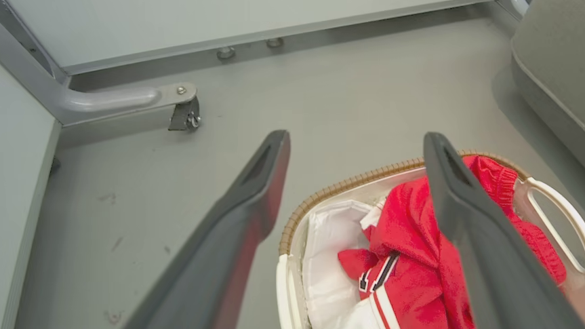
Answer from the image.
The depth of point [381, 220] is 35.4 cm.
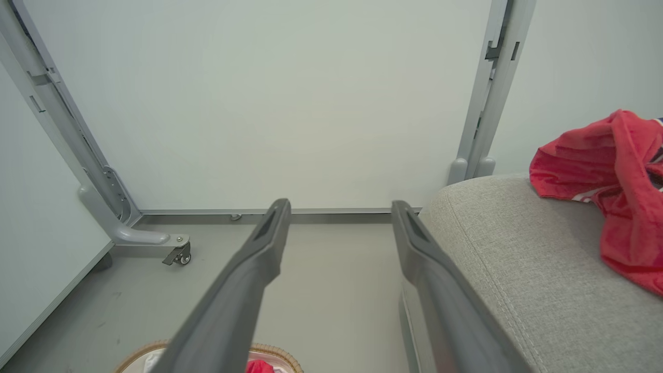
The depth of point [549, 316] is 21.0 cm.
